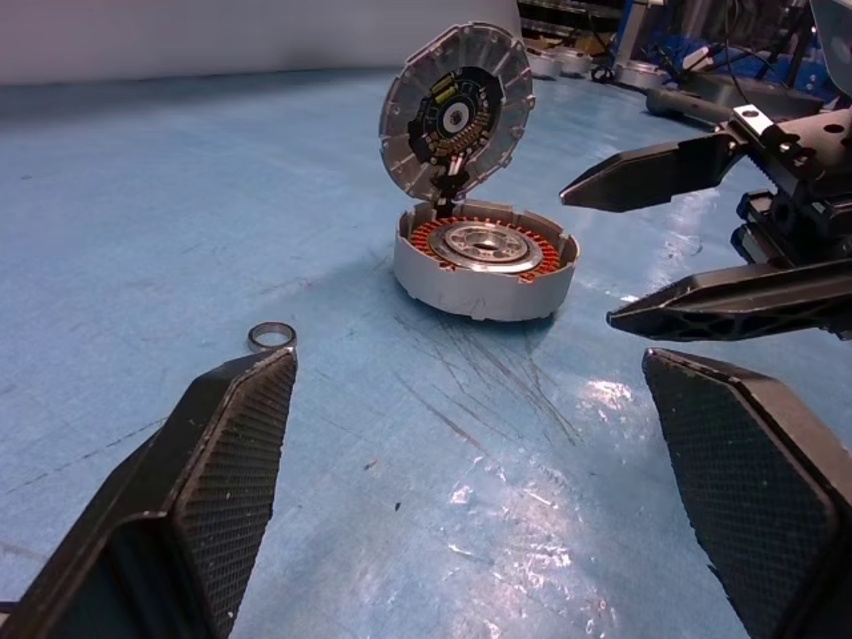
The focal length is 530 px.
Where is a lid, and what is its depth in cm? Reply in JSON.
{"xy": [459, 100], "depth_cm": 25.2}
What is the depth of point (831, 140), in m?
0.19
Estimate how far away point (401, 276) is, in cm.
25.7
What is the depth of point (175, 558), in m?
0.06
